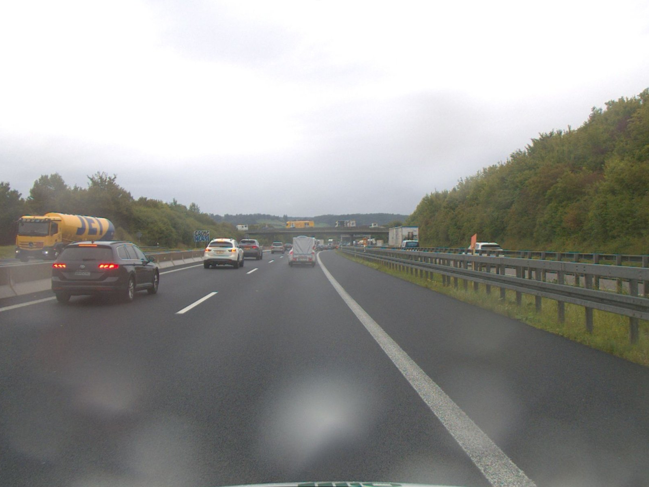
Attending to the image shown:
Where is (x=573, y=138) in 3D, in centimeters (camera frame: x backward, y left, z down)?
(-6896, -2608, -1042)

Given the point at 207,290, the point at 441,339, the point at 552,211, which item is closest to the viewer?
the point at 441,339

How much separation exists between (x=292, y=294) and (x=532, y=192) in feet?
161

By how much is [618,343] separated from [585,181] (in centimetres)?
4760

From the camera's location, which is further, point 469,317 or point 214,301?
point 214,301

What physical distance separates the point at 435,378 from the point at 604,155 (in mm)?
55941

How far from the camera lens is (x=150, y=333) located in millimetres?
10996

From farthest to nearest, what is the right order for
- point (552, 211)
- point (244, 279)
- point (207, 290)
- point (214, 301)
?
point (552, 211), point (244, 279), point (207, 290), point (214, 301)

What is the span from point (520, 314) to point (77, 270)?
9.69 metres

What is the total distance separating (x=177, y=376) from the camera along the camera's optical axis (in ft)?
24.8

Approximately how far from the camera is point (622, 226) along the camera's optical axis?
150 feet

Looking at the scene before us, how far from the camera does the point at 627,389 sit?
23.4 ft

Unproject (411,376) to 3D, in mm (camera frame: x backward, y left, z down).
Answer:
(-7608, -1004, 1472)

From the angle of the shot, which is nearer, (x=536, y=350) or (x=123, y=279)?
(x=536, y=350)

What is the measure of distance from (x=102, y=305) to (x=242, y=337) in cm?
565

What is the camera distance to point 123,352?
358 inches

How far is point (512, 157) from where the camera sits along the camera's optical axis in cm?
8017

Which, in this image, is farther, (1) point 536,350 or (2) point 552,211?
(2) point 552,211

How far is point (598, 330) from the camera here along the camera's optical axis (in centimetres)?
1255

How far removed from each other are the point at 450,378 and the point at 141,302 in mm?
10664

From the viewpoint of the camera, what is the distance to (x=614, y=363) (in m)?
8.69

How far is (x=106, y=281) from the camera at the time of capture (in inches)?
580

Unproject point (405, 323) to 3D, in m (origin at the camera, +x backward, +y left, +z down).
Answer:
(-12.83, -1.57, 1.49)
